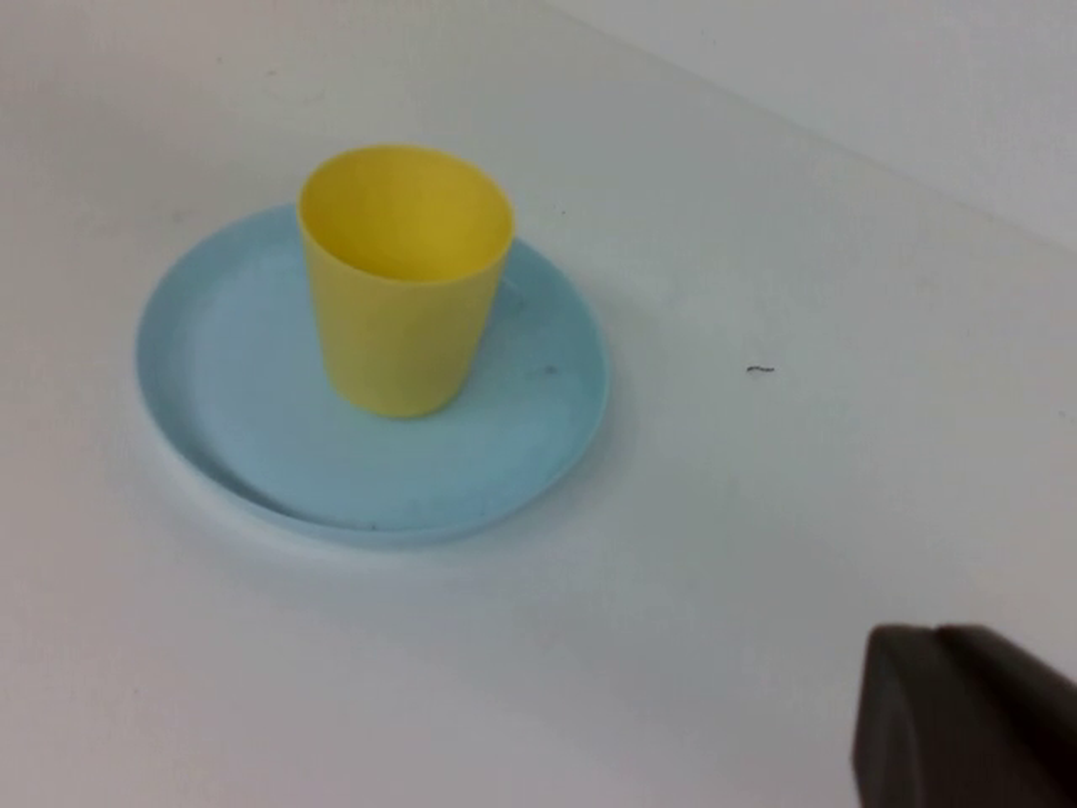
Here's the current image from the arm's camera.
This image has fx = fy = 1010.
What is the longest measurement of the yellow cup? 4.1in
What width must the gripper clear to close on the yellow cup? 2.8in
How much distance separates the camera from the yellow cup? 15.5in
